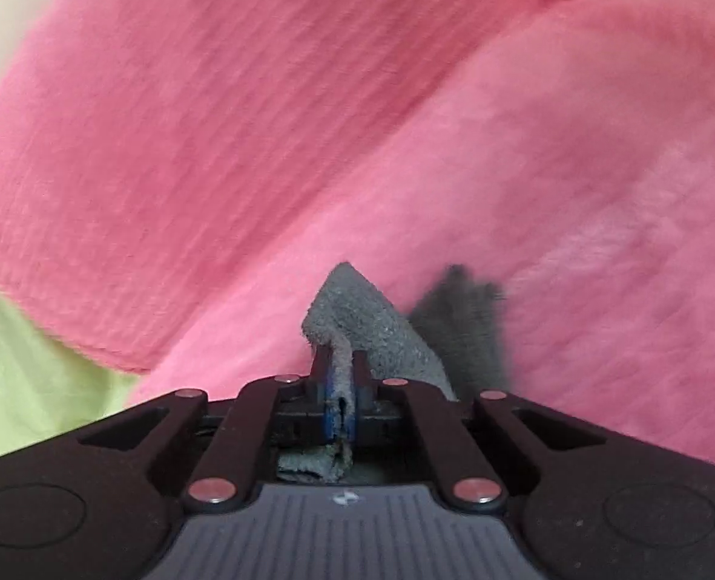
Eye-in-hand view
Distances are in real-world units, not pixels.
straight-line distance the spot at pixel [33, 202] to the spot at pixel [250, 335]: 32.4 cm
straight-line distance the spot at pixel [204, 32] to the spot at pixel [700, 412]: 44.7 cm
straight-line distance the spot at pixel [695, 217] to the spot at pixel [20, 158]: 59.0 cm
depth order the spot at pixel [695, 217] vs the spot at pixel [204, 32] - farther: the spot at pixel [204, 32]
